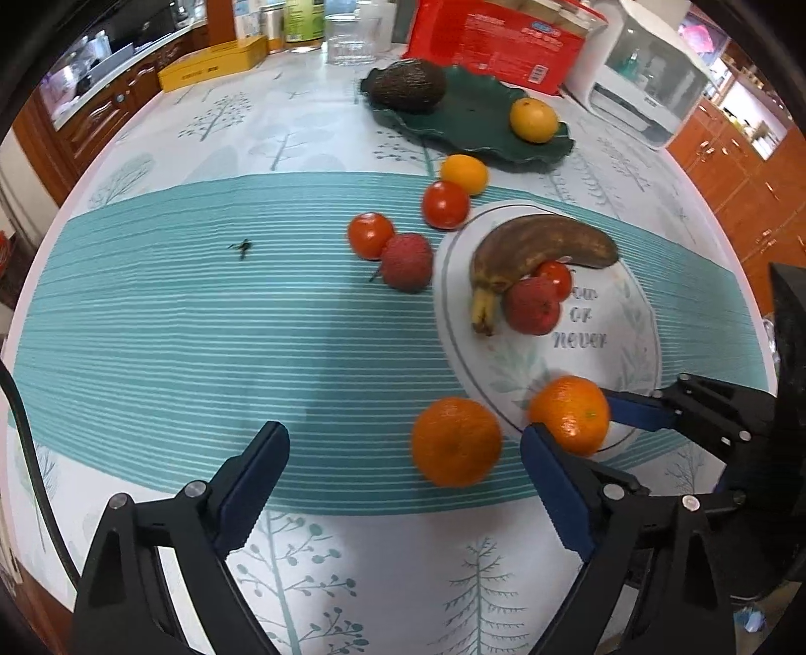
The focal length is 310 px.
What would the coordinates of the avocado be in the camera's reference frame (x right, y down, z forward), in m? (0.007, -0.238, 0.217)
